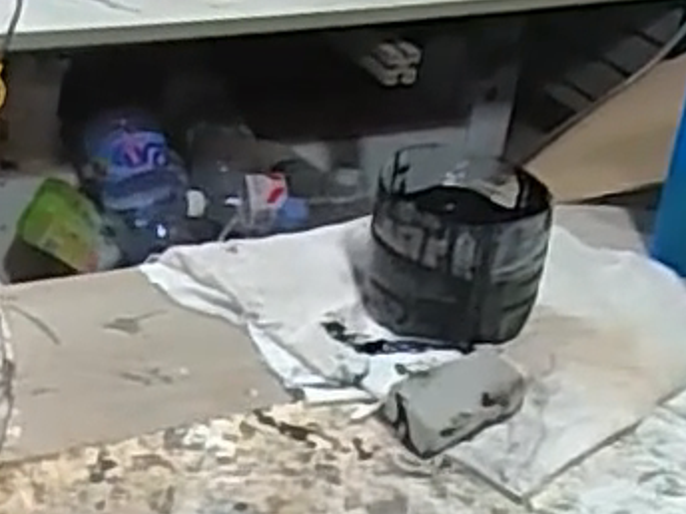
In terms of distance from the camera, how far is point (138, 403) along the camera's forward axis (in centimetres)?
65.2

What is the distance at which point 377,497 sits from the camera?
0.614m

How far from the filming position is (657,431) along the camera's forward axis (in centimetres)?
68.7

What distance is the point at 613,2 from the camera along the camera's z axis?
1.590 metres

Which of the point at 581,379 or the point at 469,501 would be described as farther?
the point at 581,379

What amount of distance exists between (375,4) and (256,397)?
0.854m

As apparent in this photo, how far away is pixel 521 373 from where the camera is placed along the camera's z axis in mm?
673

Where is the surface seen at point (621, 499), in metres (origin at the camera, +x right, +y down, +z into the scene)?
(0.138, 0.122, 0.642)

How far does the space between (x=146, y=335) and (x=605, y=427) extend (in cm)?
26.2

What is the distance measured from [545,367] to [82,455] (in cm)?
26.3

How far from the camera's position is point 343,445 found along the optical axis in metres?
0.642

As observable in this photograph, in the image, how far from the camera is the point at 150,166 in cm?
157.2

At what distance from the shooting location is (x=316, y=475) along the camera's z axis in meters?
0.621

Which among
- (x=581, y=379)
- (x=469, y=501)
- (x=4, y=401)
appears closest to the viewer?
(x=4, y=401)

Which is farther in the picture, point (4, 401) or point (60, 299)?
point (60, 299)

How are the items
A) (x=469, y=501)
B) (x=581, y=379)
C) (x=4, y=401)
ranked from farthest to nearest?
1. (x=581, y=379)
2. (x=469, y=501)
3. (x=4, y=401)

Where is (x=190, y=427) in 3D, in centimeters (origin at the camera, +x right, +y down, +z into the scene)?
(-8.1, 9.1, 63.4)

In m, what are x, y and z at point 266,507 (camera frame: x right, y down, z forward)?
(-0.039, 0.123, 0.595)

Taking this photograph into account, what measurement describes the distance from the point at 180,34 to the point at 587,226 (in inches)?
21.43

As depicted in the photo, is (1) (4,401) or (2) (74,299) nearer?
(1) (4,401)

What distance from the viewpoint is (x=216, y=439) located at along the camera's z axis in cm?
63.2

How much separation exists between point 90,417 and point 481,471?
0.206m

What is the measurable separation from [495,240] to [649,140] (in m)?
0.407
